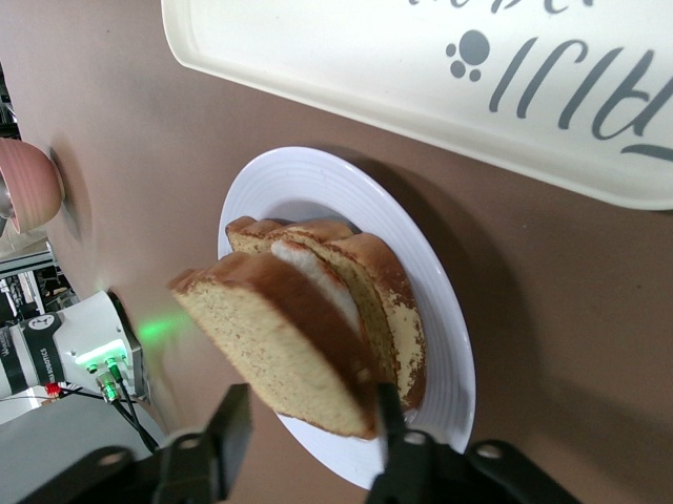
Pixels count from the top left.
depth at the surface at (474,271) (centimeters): 19.9
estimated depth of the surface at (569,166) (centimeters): 15.4
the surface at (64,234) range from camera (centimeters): 98.5
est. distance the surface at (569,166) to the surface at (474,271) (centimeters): 6.5
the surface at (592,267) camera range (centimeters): 16.1
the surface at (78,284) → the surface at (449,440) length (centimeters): 110.9
